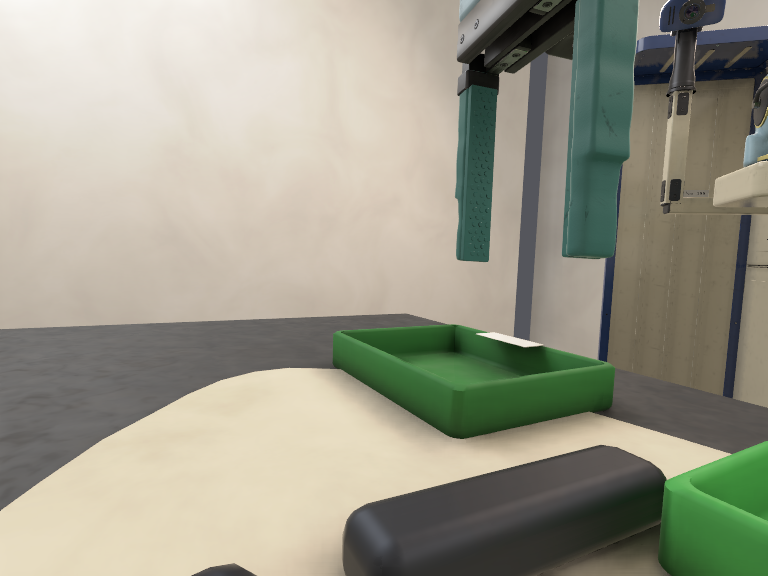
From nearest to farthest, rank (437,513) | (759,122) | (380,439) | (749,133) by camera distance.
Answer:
(437,513)
(380,439)
(759,122)
(749,133)

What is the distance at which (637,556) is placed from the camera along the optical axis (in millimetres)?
232

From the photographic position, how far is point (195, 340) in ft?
2.44

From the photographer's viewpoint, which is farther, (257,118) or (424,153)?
(424,153)

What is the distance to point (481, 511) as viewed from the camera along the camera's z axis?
0.21 meters

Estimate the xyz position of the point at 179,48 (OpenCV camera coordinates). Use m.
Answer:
(-0.795, -0.931, 1.704)

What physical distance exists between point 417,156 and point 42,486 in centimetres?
218.3

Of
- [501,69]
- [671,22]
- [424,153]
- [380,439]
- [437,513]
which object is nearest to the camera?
[437,513]

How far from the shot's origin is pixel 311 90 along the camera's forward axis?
6.461ft

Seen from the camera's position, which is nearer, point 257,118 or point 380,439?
point 380,439

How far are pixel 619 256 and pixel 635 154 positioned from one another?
273mm

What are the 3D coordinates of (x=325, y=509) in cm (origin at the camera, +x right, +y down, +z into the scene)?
(-3.5, 13.3, 26.3)

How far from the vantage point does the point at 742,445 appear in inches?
15.49

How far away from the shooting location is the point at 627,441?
380mm

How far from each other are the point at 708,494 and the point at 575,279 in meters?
2.58

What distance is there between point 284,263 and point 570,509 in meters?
1.85

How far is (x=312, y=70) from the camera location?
196.3 cm

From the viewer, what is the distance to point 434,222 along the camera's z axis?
2.35 m

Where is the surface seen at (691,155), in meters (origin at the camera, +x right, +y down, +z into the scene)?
(0.797, -0.343, 1.135)

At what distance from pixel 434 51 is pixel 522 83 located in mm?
633

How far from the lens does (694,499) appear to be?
210 millimetres

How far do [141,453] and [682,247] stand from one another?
4.245 feet
